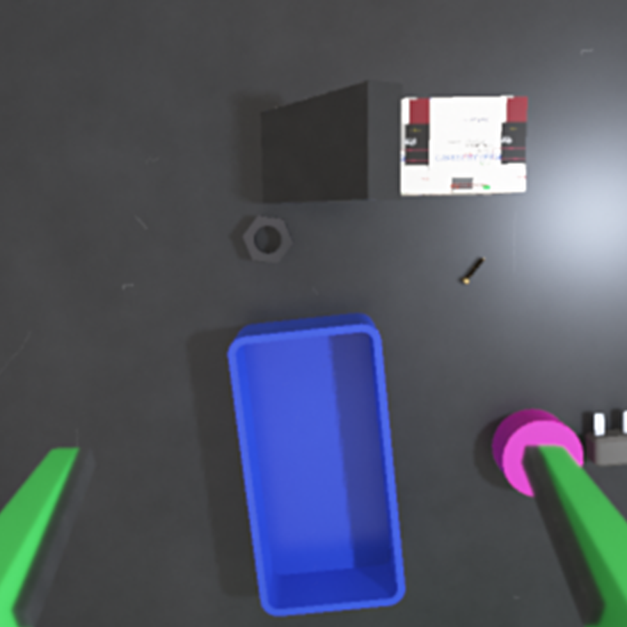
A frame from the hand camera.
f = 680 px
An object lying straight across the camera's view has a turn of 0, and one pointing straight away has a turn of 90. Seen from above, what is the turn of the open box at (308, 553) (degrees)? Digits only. 84
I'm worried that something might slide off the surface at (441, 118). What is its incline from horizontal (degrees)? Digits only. 0
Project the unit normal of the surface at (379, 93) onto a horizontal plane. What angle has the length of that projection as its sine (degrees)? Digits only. 31
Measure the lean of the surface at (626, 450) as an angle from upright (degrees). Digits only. 89
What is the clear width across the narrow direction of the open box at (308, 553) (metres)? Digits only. 0.10
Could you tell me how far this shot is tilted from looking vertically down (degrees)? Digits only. 9
